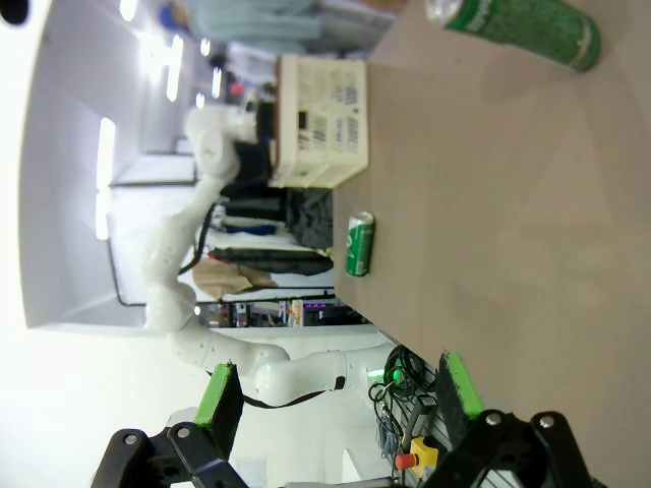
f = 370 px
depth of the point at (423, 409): 0.74 meters
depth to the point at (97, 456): 1.55 meters
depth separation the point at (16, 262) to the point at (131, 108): 1.30 meters
